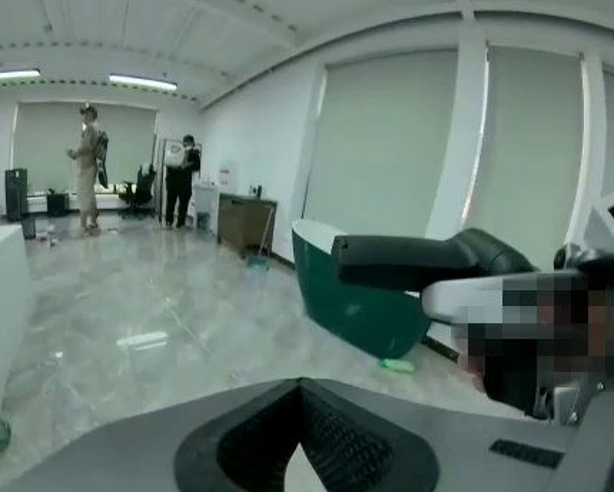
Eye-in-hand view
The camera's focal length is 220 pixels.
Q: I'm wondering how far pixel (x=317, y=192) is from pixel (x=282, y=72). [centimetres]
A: 196.6 centimetres
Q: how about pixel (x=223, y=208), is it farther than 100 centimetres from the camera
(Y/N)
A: Y
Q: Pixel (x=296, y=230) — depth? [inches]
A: 63.7 inches
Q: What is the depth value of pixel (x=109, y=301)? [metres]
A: 1.242 metres
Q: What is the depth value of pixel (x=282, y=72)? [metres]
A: 2.779 metres
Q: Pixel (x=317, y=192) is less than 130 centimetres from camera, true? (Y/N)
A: N
